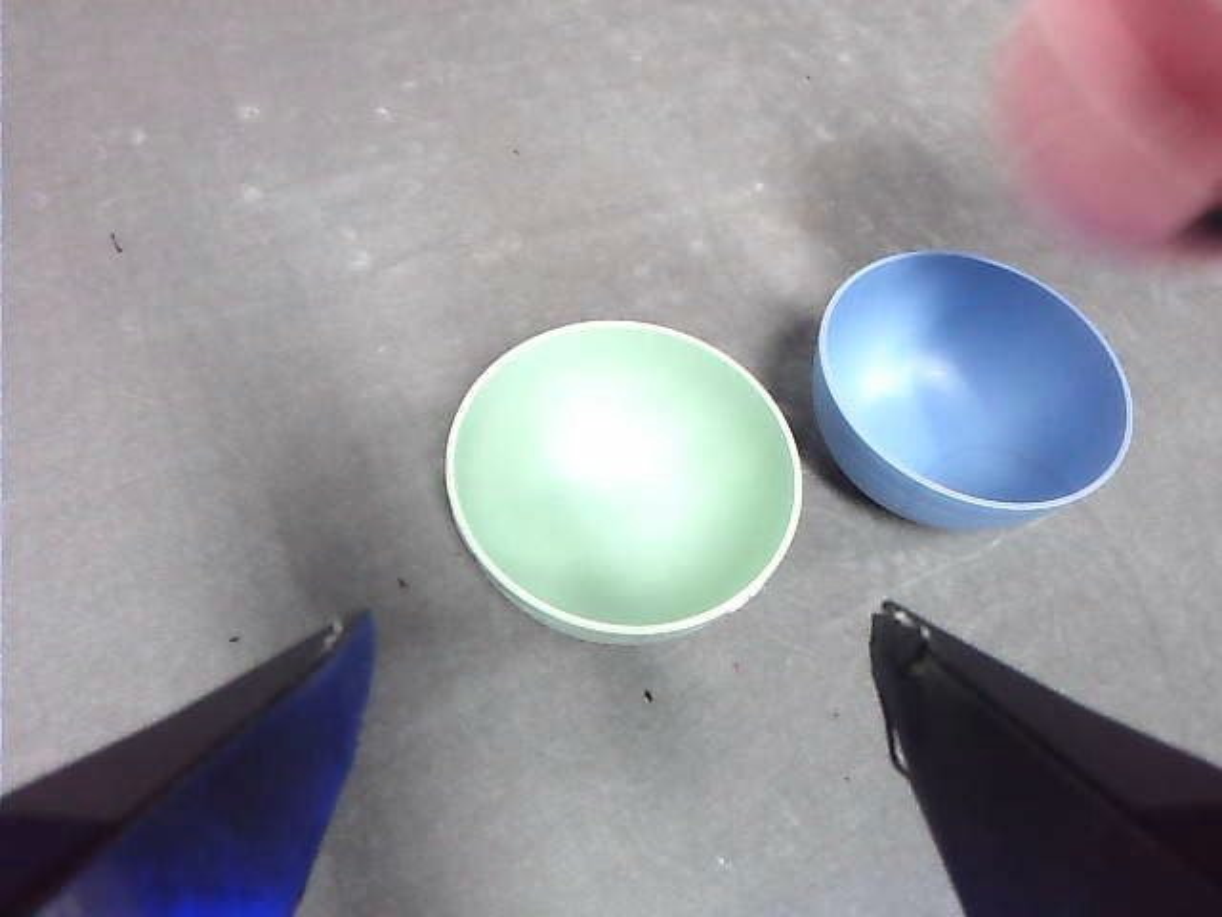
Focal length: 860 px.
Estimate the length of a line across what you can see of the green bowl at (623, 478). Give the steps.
Real size ≈ 14.8 cm
Edge pixels: (445, 482), (800, 482)
Size in the image = 800 - 445 = 355 px
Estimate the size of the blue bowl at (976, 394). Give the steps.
Real size ≈ 14.5 cm
Edge pixels: (812, 390), (1129, 390)
Size in the image = 1129 - 812 = 317 px
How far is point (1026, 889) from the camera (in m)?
0.10
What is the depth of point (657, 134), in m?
0.58
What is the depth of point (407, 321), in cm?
48.5
